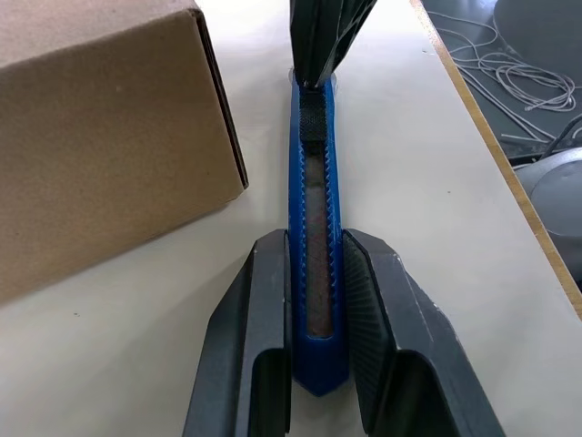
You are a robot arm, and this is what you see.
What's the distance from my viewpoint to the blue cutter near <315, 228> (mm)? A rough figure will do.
98 mm
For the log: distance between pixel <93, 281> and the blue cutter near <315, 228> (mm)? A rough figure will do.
64 mm
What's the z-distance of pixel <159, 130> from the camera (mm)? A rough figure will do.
76 mm
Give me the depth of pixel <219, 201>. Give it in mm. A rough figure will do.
105 mm
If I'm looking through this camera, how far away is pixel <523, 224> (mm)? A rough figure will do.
110 mm
